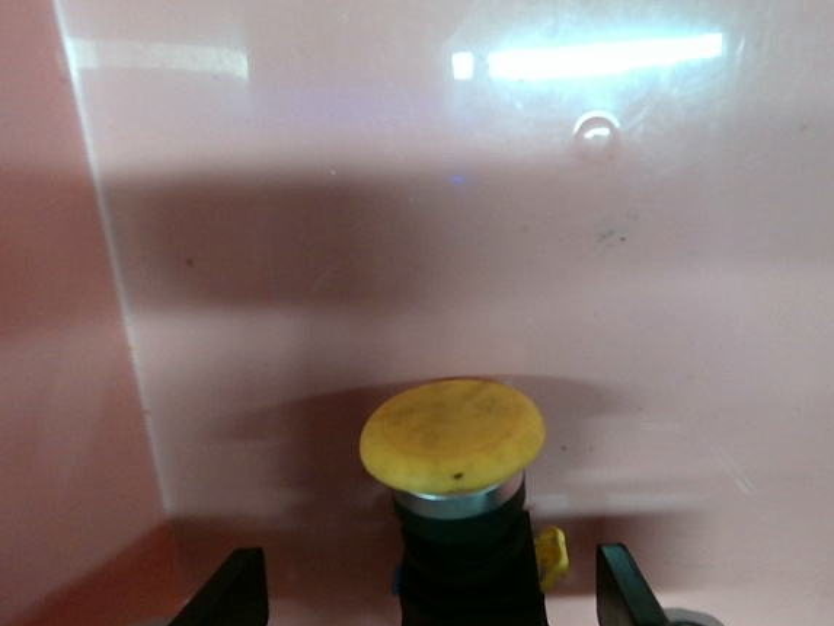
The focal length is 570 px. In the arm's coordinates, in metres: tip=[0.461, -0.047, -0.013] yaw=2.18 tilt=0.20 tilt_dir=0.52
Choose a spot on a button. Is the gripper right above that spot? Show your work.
Button: pixel (454, 502)
Where the gripper would land: (432, 556)
Offset right in the picture ≈ 0.009 m
Offset up in the picture ≈ 0.041 m
Picture right, in the arm's axes = (cos(yaw), sin(yaw)) = (cos(2.18), sin(2.18)) = (-0.572, 0.820)
Picture up, in the arm's axes = (-sin(yaw), cos(yaw)) = (-0.820, -0.572)
Move = offset right × picture right + offset up × picture up = 0.009 × (-0.572, 0.820) + 0.041 × (-0.820, -0.572) = (-0.039, -0.016) m
New position = tip + move = (0.461, -0.047) + (-0.039, -0.016) = (0.422, -0.063) m
Length of the move = √((-0.039)² + (-0.016)²) = 0.042 m
Lined up (within 0.02 m)? 0.042 ≥ 0.02, so no
